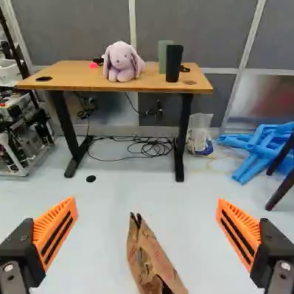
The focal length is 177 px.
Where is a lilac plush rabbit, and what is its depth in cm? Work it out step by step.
Position in the image: (121, 62)
Opposite edges: (104, 74), (136, 51)
Apparent size = sqrt((136 - 104)^2 + (74 - 51)^2) = 39 px
Real size ≈ 20.9 cm
Distance = focal length * real size / apparent size = 177 * 20.9 / 39 = 94.9 cm
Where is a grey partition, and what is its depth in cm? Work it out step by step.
Position in the image: (200, 24)
Opposite edges: (137, 22), (249, 26)
Apparent size = sqrt((249 - 137)^2 + (26 - 22)^2) = 112 px
Real size ≈ 77.7 cm
Distance = focal length * real size / apparent size = 177 * 77.7 / 112 = 122.8 cm
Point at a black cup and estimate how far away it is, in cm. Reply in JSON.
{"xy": [174, 64], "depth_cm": 94.2}
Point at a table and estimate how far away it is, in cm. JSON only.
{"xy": [73, 71], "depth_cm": 110.9}
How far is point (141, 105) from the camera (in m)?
1.608
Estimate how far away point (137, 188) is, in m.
1.299
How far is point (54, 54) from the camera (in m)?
1.391
